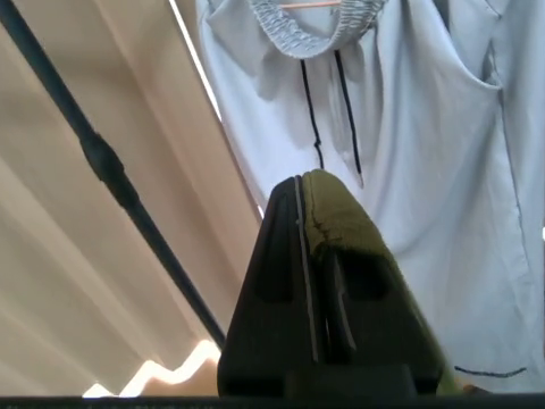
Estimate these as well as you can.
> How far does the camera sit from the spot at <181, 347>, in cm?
About 100.7 centimetres from the camera.
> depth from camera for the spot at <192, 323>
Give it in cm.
96.4 centimetres or so.
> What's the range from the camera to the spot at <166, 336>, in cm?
Estimated at 97.1 centimetres.
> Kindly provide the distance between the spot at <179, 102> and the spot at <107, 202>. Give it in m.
roughly 0.242 metres
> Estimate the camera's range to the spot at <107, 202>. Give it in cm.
I'd estimate 71.4 centimetres.
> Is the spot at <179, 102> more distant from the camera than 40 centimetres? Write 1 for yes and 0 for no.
1
